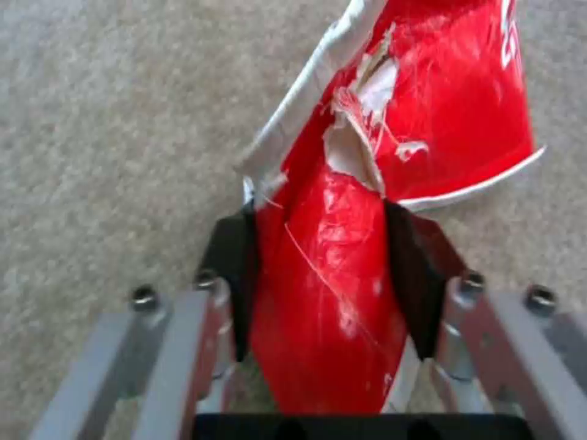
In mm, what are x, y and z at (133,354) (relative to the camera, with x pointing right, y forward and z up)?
(-38, 70, -24)

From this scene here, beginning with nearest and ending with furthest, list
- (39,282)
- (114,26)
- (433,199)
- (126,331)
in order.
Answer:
1. (126,331)
2. (39,282)
3. (433,199)
4. (114,26)

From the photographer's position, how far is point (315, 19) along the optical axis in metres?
0.187

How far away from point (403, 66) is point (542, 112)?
0.387ft

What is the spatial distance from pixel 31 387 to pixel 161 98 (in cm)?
10.3

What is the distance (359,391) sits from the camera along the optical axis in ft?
0.325

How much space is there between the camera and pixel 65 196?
0.123 m

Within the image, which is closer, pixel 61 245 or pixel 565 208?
pixel 61 245

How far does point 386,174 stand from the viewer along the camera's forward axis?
12.4 centimetres

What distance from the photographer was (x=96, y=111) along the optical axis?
0.463 ft

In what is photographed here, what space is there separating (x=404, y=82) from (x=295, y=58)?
71 millimetres

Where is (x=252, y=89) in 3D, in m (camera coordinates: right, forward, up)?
(-0.022, 0.159, 0.052)

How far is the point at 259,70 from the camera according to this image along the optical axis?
0.165 metres

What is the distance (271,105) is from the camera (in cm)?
15.7

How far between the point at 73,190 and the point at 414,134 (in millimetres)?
144

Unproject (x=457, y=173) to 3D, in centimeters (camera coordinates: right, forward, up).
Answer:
(7.4, 13.4, 1.6)

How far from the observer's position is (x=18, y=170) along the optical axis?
0.410 feet

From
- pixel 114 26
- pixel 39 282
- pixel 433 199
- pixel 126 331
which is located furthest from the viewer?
pixel 114 26

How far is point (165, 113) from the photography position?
146 mm

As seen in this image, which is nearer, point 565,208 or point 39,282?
point 39,282

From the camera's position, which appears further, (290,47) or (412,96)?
(290,47)

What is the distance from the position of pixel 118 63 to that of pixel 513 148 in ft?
0.645
